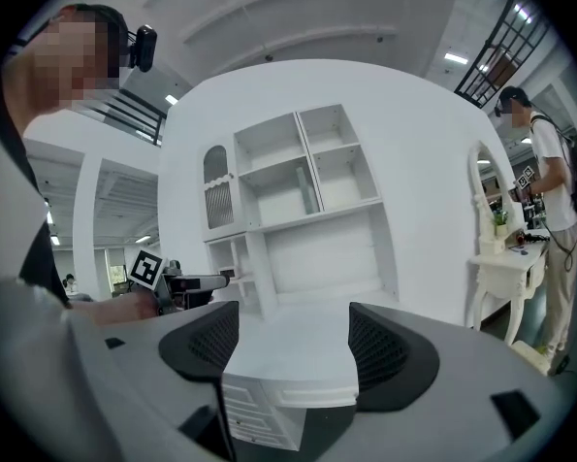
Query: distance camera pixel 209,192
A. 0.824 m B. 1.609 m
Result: A
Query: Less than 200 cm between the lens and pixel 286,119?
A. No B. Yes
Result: B
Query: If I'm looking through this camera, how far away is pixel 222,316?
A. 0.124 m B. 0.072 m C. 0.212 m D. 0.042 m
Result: B
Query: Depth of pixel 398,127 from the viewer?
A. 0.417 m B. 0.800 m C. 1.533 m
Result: B
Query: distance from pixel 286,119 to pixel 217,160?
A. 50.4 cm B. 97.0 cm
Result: A
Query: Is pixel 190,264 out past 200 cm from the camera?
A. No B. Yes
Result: A
